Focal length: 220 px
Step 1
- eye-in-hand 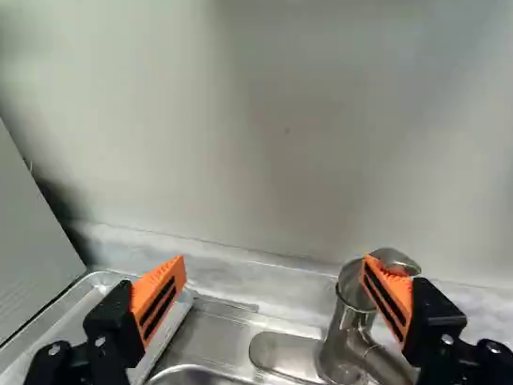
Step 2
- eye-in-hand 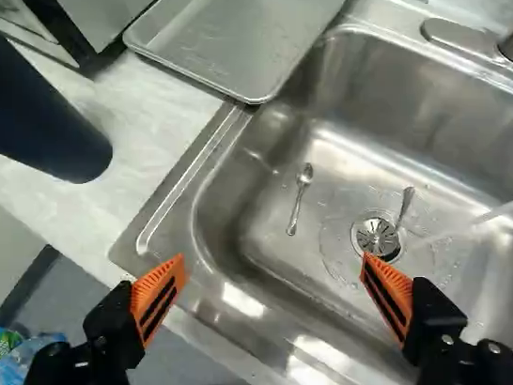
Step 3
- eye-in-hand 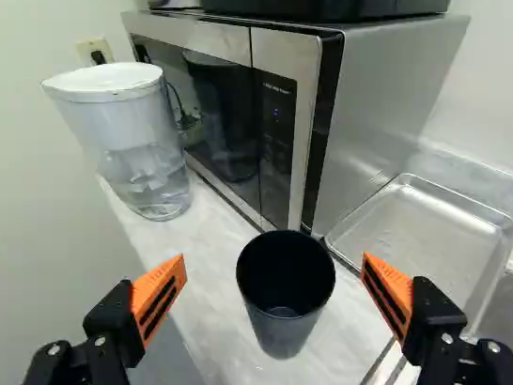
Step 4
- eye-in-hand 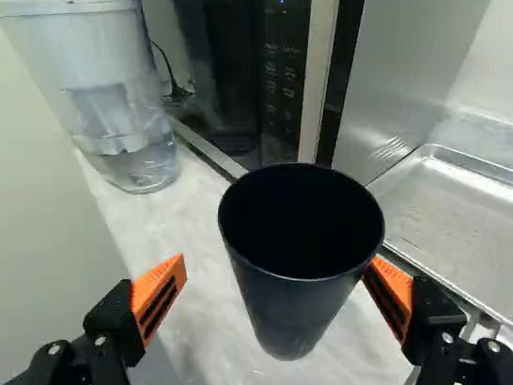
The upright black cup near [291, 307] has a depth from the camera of 10.9 centimeters.
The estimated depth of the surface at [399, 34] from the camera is 20.0 centimeters.
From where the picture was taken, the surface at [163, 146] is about 39.2 centimeters away.
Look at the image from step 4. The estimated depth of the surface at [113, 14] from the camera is 25.9 centimeters.
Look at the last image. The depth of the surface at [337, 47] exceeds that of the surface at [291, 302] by 5.7 centimeters.
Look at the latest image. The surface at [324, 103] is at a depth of 18.4 centimeters.
